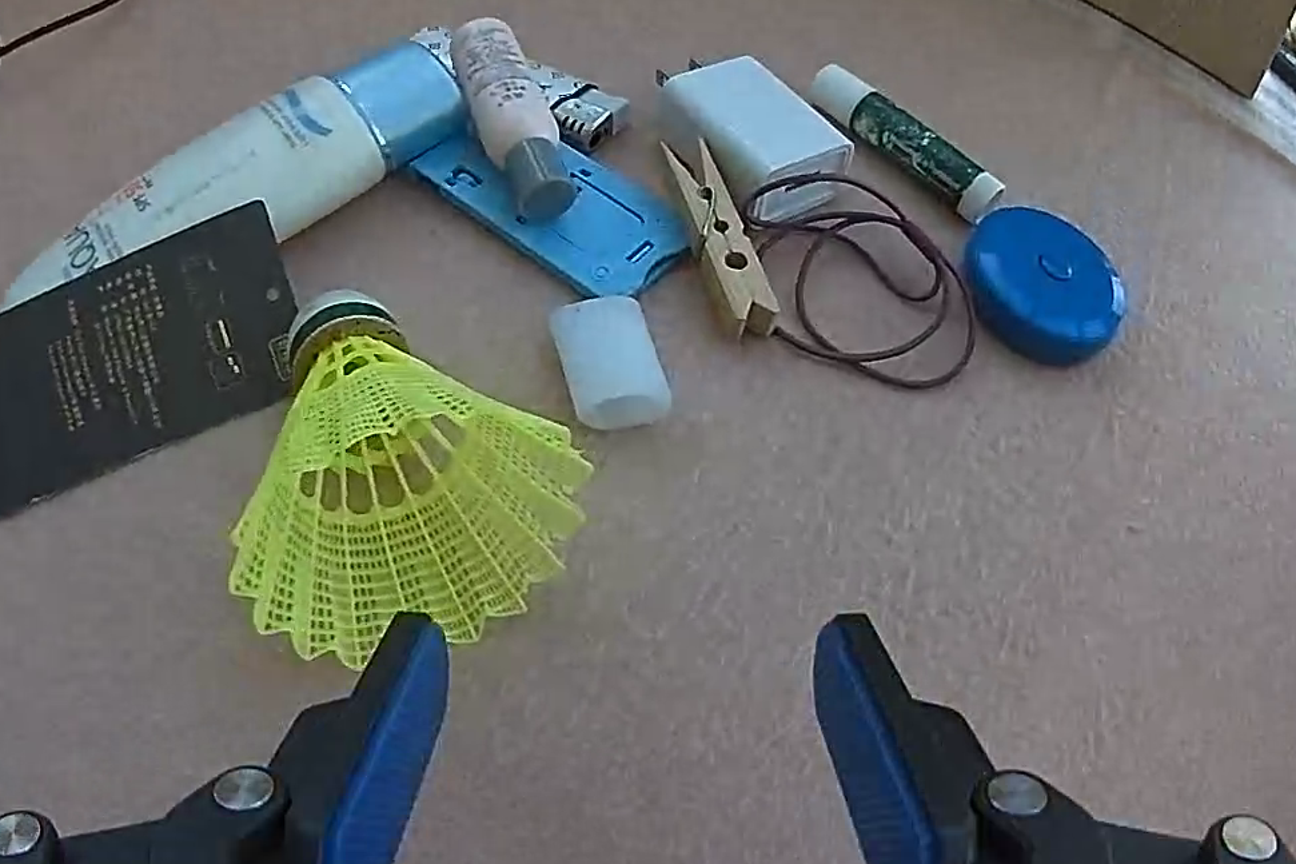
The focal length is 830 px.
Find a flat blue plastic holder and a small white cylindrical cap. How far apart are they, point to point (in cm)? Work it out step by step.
Flat blue plastic holder: at (585, 239), depth ≈ 20.9 cm
Small white cylindrical cap: at (610, 362), depth ≈ 18.1 cm
Difference in the image plane ≈ 3.5 cm
Depth difference = 20.9 − 18.1 = 2.8 cm
Straight-line distance = √(difference in the image plane² + depth difference²) = √(3.5² + 2.8²) = 4.5 cm
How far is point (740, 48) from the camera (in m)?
0.27
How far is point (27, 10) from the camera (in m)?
0.30
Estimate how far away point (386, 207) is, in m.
0.22
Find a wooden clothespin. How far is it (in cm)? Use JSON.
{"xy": [726, 255], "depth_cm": 19.7}
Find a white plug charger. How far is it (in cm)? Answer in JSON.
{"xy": [758, 128], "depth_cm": 21.0}
